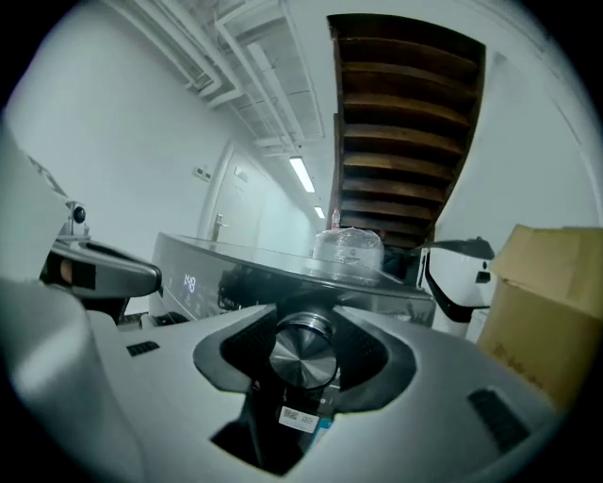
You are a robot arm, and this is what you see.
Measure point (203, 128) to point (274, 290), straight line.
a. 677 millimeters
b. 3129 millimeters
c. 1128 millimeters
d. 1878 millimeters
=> d
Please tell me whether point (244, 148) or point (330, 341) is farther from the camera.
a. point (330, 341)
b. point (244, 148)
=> b
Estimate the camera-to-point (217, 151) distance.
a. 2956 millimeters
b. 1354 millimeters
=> b
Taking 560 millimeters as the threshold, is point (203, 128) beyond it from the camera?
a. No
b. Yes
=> b
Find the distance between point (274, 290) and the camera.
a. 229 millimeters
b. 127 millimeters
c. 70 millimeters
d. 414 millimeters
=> b
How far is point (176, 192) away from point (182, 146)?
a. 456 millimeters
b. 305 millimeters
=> a
